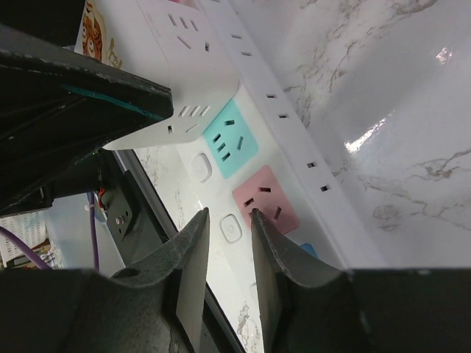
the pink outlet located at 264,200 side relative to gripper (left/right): Right
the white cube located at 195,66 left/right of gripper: Left
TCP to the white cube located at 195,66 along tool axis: 3.7 centimetres
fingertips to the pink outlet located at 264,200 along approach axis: 0.5 centimetres
